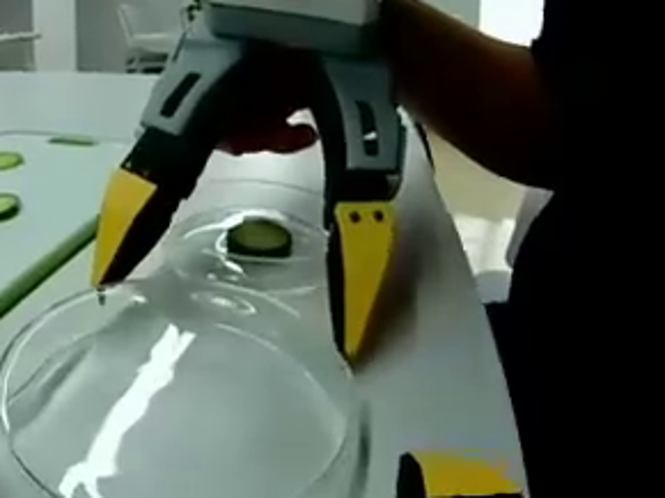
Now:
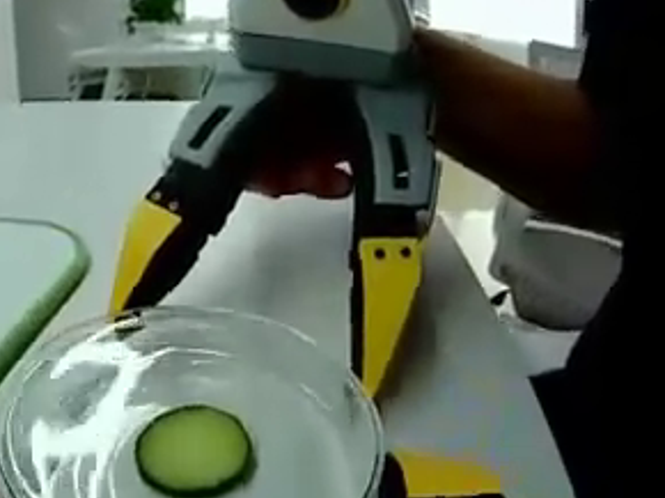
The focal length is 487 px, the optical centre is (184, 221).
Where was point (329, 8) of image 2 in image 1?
moved
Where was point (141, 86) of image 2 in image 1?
hidden
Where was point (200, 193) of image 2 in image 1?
moved
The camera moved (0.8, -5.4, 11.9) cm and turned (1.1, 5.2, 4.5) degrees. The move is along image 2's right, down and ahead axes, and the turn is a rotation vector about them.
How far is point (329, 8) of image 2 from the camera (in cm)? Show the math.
Match in image 1: it moved, so can't triangulate
Depth ≈ 16.1 cm
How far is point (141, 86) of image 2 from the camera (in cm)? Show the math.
Match in image 1: hidden, so can't triangulate
Depth ≈ 239.8 cm
